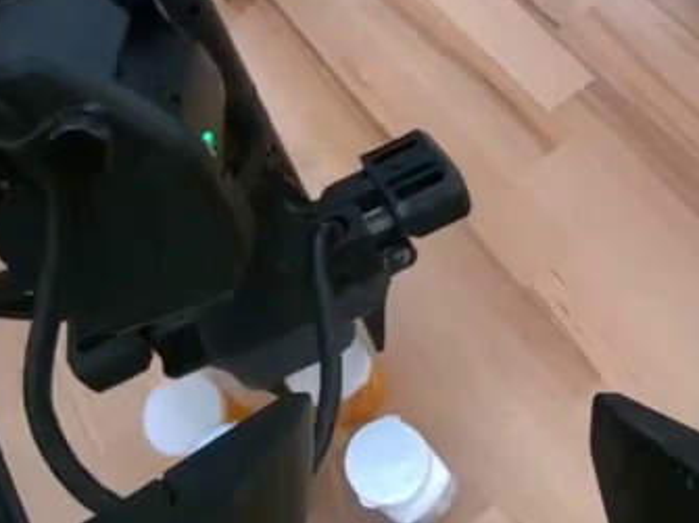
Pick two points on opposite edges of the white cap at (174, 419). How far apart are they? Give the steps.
True span ≈ 4.5 cm
Opposite edges: (150, 444), (212, 382)
Span in pixels = sqrt((212 - 150)^2 + (444 - 382)^2) = 88 px
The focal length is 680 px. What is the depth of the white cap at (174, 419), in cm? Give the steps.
Depth = focal length * true span / span in pixels = 680 * 4.5 / 88 = 34.8 cm
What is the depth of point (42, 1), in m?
0.17
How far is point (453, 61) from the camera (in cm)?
49.3
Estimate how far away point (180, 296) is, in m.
0.18
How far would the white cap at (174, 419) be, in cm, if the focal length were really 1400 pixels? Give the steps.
Depth = focal length * true span / span in pixels = 1400 * 4.5 / 88 = 71.6 cm
